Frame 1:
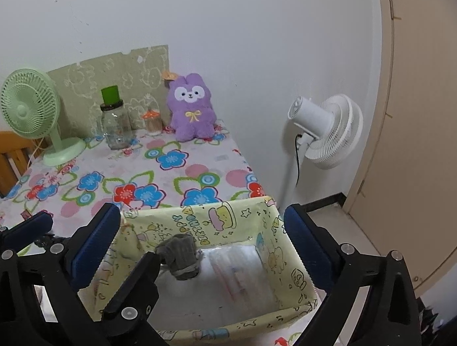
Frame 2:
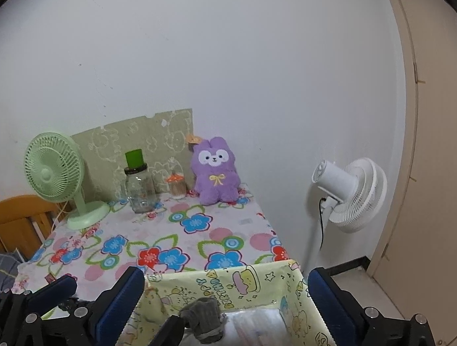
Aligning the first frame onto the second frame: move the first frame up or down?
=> down
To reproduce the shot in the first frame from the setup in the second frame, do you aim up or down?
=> down
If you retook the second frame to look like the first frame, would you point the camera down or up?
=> down
